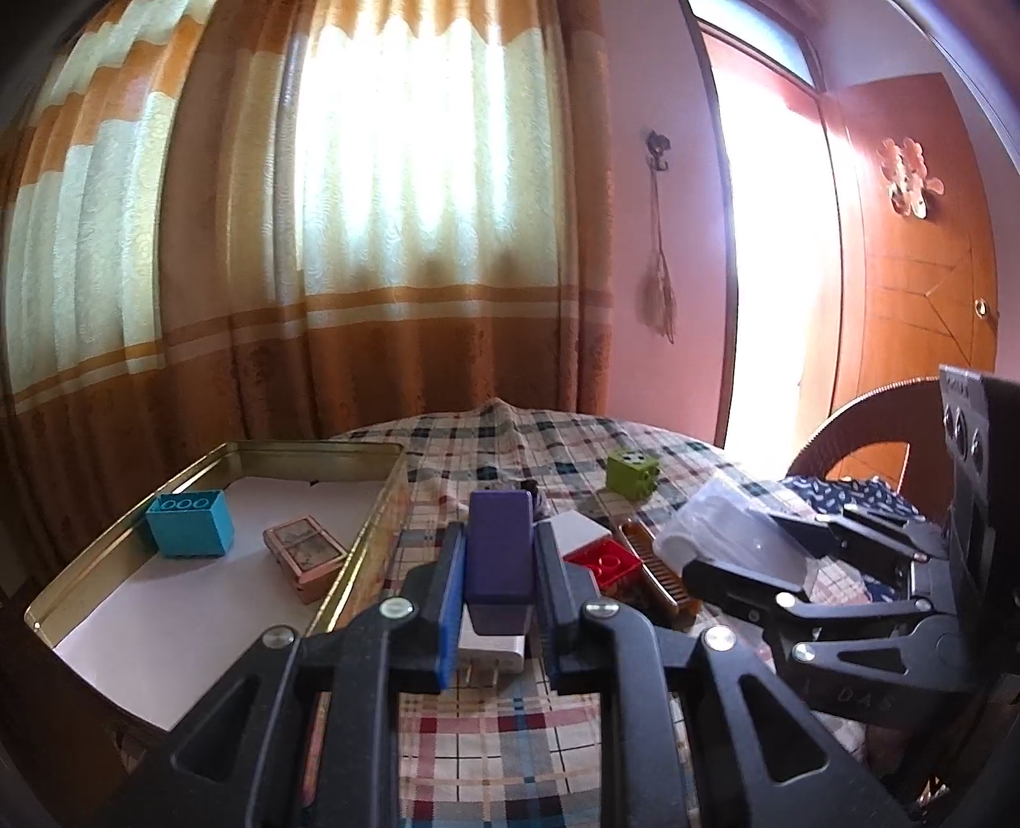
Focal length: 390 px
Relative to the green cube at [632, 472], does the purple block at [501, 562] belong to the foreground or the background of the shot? The foreground
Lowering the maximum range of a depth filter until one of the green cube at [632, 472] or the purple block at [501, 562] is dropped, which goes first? The green cube
